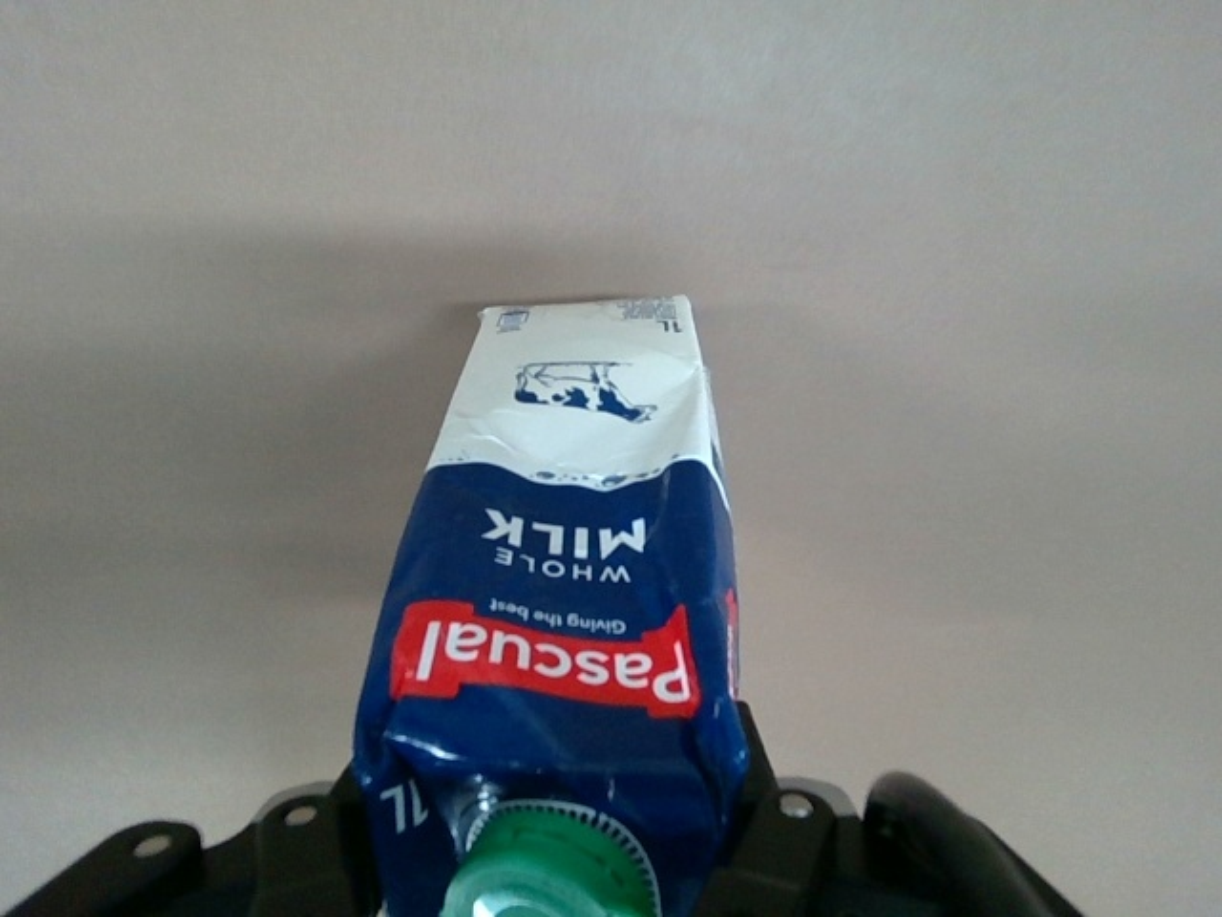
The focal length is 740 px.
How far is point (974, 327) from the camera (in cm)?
32.3
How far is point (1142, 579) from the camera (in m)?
0.374
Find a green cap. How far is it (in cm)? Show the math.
Location: (537, 860)
Opposite edges: (463, 862), (638, 862)
Apparent span = 638 - 463 = 175 px
True span ≈ 2.6 cm
Distance from the camera = focal length * true span / apparent span = 740 * 2.6 / 175 = 11.0 cm
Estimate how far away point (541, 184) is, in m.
0.296
